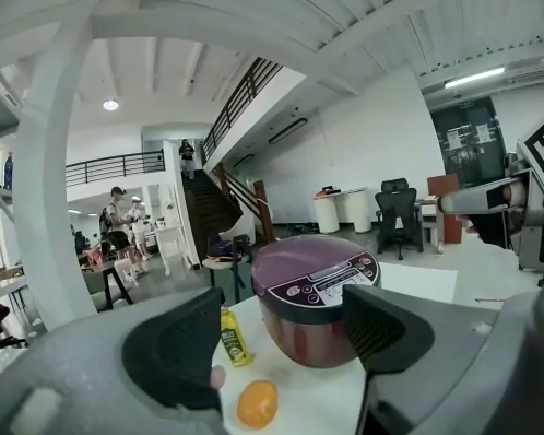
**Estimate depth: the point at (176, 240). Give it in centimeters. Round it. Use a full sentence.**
The camera sees the point at (176, 240) at a depth of 278 cm.

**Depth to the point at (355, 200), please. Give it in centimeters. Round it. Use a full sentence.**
The point at (355, 200) has a depth from the camera of 256 cm.

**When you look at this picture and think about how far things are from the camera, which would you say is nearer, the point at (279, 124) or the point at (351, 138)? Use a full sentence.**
Out of the point at (279, 124) and the point at (351, 138), closest to the camera is the point at (351, 138).

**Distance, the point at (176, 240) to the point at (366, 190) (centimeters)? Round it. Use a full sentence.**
The distance of the point at (176, 240) from the point at (366, 190) is about 354 cm.

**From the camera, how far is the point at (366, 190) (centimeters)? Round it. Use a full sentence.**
The point at (366, 190) sits 263 cm from the camera.

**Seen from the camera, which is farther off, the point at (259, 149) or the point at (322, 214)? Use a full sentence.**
Looking at the point at (259, 149) and the point at (322, 214), the one further back is the point at (259, 149).

